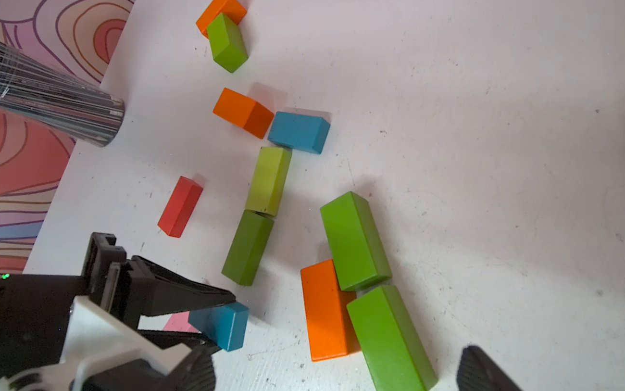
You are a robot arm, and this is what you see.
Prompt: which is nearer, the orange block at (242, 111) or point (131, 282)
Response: point (131, 282)

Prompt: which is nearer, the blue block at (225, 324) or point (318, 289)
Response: point (318, 289)

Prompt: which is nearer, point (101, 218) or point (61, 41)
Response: point (101, 218)

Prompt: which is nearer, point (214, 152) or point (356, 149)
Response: point (356, 149)

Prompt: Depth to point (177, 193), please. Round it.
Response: 0.39 m

